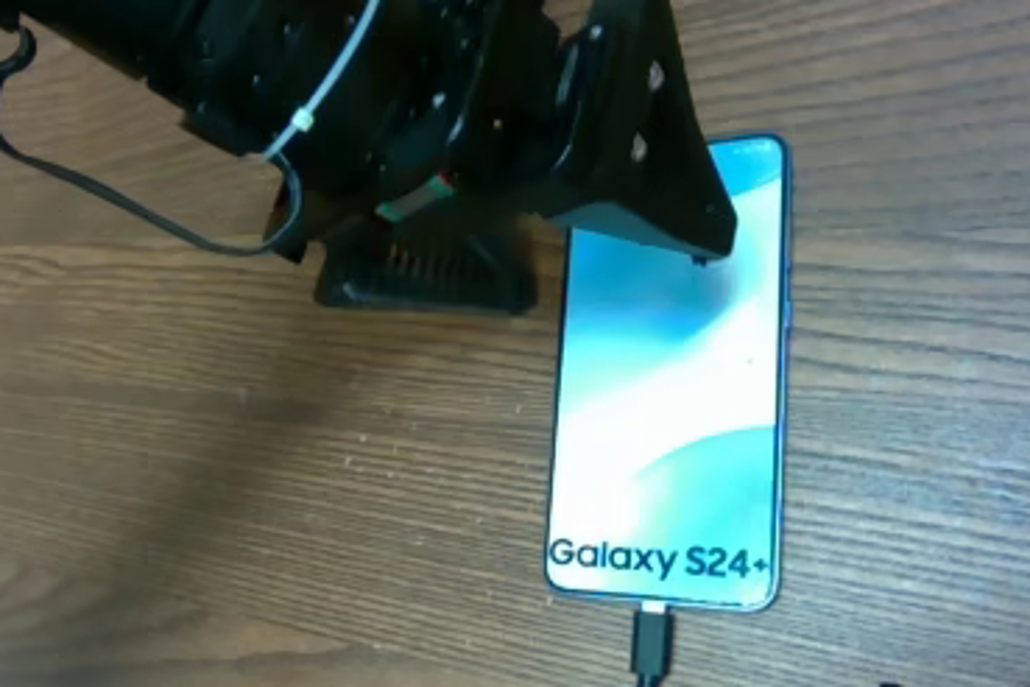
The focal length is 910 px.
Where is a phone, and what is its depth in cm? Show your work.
Location: (674, 336)
Edge pixels: (560, 361), (786, 375)
Size in the image = √((786 - 560)² + (375 - 361)²) = 226 px
Real size ≈ 7.4 cm
Distance = focal length × real size / size in the image = 910 × 7.4 / 226 = 29.8 cm
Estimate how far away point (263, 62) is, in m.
0.210
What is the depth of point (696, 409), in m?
0.296
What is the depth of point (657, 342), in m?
0.307
